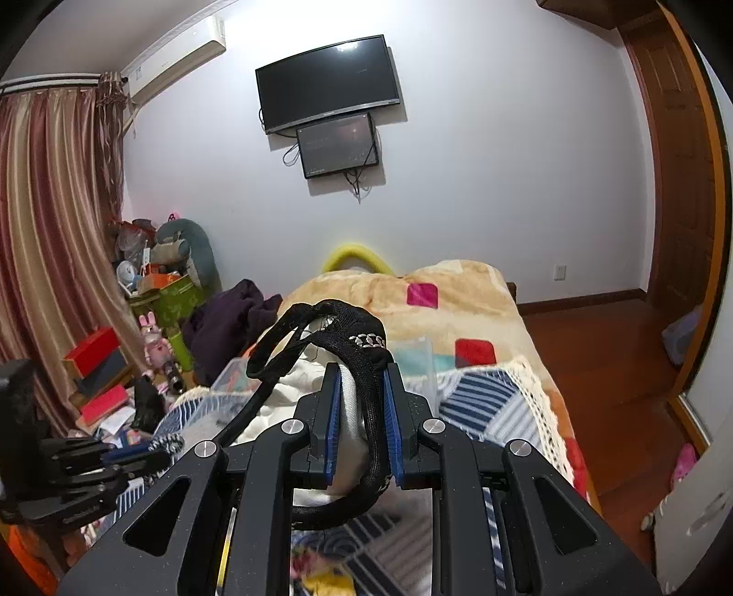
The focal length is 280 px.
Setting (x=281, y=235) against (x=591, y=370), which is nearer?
(x=591, y=370)

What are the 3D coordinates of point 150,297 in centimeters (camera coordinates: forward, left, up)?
(131.1, 119.1, 4.0)

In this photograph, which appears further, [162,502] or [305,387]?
[305,387]

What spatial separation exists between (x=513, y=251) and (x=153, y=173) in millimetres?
2433

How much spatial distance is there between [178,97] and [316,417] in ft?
7.189

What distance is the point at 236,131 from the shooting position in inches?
52.27

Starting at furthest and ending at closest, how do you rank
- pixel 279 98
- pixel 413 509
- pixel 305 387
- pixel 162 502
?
pixel 279 98 → pixel 413 509 → pixel 305 387 → pixel 162 502

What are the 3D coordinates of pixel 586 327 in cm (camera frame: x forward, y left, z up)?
(127.9, -136.9, -13.4)

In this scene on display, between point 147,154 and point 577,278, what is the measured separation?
3.086 metres

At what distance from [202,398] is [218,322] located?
0.382 meters

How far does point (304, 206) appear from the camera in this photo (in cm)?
148.5

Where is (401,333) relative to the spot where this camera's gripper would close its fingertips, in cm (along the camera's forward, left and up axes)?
(48.5, -9.4, -2.5)

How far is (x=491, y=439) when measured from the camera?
8.38 inches

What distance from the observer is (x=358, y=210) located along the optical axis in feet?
4.798

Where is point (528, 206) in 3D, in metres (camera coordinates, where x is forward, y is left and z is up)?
(1.294, -0.950, 0.544)

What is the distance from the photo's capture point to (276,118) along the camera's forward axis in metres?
1.221

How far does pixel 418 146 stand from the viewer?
1268 millimetres

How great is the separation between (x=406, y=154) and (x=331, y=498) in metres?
1.493

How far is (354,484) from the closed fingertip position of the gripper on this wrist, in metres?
0.048

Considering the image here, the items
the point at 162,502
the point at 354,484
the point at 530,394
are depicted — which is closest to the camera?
the point at 162,502

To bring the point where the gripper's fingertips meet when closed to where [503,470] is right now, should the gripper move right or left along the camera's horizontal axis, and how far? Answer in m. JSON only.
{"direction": "right", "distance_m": 0.040}

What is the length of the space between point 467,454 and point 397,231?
149.1 cm

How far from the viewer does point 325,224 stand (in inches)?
59.72

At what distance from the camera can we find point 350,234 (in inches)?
59.99

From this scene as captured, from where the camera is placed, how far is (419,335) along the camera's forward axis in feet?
1.960

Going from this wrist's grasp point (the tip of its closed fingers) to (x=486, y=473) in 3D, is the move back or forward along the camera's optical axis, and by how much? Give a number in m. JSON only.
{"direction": "back", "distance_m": 0.066}

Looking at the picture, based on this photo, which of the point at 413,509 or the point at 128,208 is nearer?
the point at 413,509
